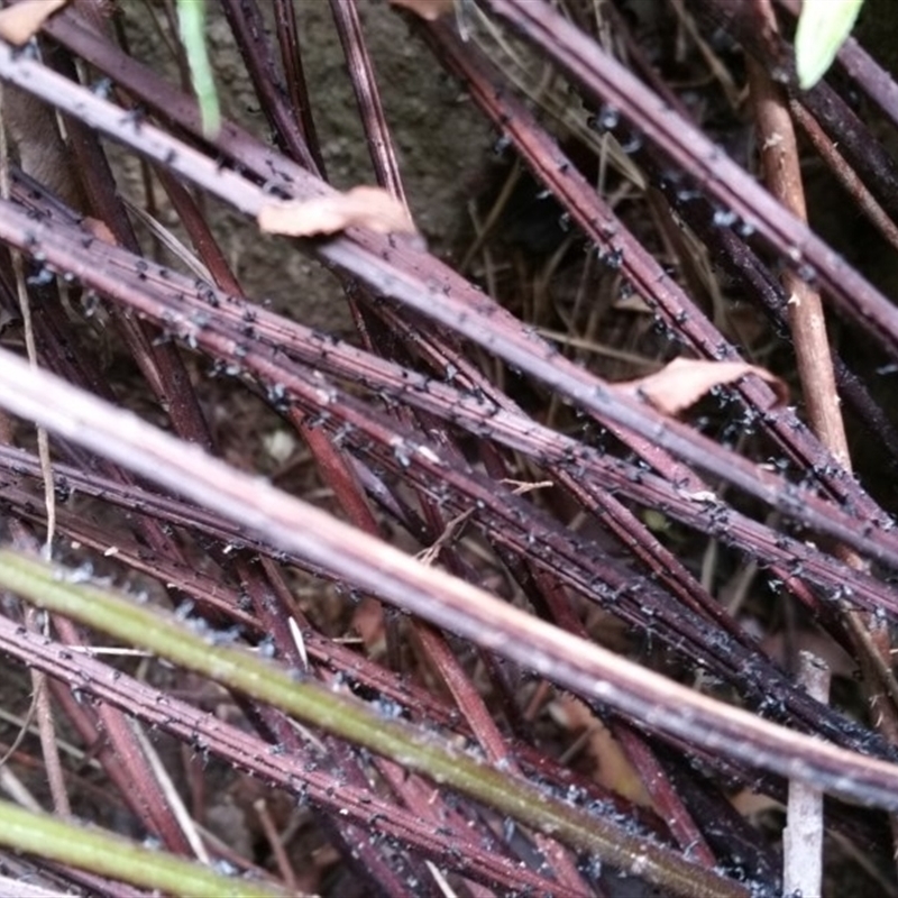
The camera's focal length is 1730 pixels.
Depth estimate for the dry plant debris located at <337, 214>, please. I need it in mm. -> Roughly 306 mm from the viewpoint.
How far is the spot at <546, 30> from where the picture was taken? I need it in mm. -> Around 313 mm.
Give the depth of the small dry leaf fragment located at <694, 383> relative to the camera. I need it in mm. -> Roughly 305 mm.
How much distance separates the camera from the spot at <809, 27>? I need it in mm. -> I'd say 308 mm.
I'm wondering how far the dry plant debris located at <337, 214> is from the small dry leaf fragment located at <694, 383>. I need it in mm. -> 70 mm or so.
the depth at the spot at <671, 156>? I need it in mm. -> It's roughly 323 mm from the lens.
